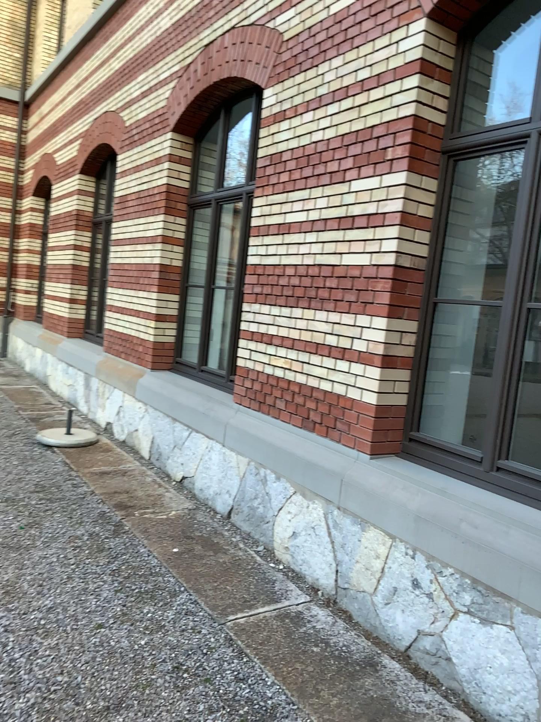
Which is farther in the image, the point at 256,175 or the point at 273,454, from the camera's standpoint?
the point at 256,175

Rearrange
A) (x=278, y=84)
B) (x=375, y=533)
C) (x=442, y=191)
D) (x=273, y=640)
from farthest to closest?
(x=278, y=84) > (x=442, y=191) > (x=375, y=533) > (x=273, y=640)

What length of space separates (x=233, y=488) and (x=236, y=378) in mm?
806

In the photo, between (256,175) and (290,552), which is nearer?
(290,552)

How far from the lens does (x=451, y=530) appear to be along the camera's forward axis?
271 cm

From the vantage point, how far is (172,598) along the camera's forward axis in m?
3.17

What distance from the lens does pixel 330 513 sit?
3.41 meters

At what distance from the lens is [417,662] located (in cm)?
280

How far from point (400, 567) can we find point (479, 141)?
7.19ft

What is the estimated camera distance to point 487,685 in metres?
2.46

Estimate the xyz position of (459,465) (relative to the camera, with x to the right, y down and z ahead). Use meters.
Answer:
(0.98, 0.58, 3.07)

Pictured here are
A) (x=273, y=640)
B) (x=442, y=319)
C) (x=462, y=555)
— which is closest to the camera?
(x=462, y=555)

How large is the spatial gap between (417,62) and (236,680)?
10.3 ft

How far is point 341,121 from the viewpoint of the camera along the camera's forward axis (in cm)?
364

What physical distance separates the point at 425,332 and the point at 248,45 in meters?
2.77

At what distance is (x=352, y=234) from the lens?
3.51m

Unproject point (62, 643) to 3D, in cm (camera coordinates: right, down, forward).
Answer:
(-93, 131, 269)

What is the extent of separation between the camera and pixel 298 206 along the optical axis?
396 cm

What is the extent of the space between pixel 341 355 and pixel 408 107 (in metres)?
1.42

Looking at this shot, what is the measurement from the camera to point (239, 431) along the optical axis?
428 centimetres

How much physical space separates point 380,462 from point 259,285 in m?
1.65

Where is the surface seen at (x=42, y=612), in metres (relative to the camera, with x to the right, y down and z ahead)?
(-1.11, 1.27, 2.92)

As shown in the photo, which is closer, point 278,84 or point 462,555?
point 462,555
